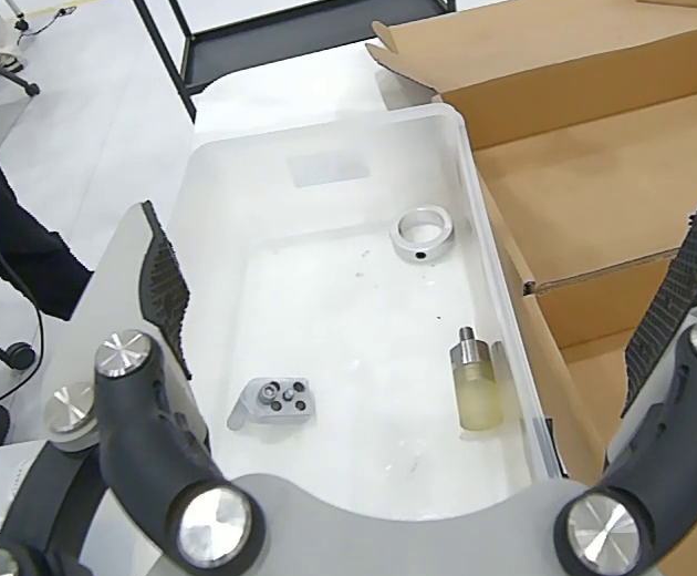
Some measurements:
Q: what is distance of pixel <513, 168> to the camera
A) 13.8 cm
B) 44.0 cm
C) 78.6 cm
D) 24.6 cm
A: B)
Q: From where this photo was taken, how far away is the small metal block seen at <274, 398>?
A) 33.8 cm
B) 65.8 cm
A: A)
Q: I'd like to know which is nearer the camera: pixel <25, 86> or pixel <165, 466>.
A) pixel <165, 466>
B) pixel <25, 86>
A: A)
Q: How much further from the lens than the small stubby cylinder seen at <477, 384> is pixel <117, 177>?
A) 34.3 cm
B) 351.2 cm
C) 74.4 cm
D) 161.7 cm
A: D)
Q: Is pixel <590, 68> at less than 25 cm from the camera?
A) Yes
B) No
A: B)
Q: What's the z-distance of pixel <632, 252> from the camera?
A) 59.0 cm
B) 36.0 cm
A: B)
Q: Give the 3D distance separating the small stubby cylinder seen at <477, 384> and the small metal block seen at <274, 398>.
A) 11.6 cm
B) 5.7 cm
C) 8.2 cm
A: A)
